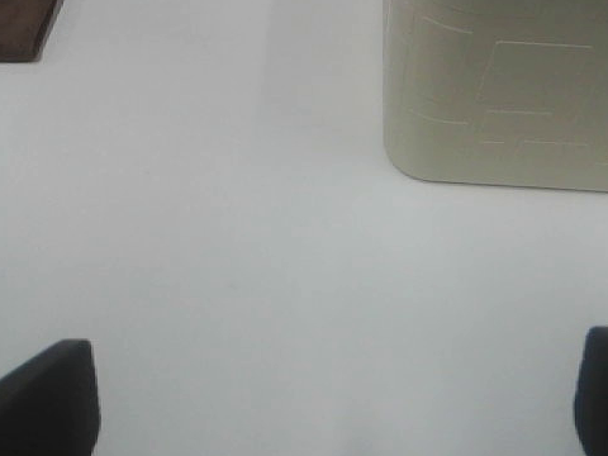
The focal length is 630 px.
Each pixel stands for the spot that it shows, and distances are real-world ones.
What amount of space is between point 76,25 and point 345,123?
0.736ft

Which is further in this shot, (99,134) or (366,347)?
(99,134)

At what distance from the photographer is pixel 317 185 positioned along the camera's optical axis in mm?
418

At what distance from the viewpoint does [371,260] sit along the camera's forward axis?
0.39 meters

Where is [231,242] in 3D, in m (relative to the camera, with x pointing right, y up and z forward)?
(-0.045, -0.009, 0.393)

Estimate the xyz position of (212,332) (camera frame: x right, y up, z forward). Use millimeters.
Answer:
(-52, -59, 362)

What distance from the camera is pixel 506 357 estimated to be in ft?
1.17

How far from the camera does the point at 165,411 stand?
0.34m

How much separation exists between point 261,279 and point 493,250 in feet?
0.48

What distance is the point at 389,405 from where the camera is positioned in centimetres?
34.0

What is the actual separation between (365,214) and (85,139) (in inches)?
7.70

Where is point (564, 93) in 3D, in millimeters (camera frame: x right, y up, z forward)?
(133, 69, 319)

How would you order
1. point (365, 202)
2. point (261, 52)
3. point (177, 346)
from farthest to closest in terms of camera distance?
point (261, 52), point (365, 202), point (177, 346)

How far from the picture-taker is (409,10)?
0.982ft

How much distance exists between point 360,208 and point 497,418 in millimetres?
150

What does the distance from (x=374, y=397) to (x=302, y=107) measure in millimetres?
215

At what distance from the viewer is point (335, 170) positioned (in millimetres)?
425

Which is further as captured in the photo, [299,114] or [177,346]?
[299,114]

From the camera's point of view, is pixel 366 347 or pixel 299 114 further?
pixel 299 114

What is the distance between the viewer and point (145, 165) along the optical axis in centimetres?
42.4

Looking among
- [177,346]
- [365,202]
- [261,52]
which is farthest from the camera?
[261,52]

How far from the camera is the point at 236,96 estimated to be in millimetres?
460

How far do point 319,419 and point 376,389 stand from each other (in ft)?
0.12
